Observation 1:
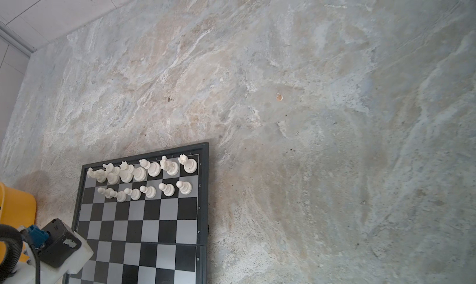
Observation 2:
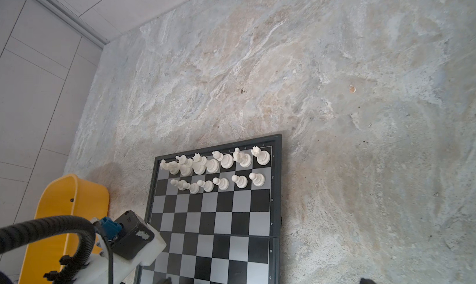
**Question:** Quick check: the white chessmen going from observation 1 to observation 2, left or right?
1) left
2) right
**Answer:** 2

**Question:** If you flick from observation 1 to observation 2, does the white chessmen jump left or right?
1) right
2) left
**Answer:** 1

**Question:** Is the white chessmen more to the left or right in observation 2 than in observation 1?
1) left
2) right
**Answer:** 2

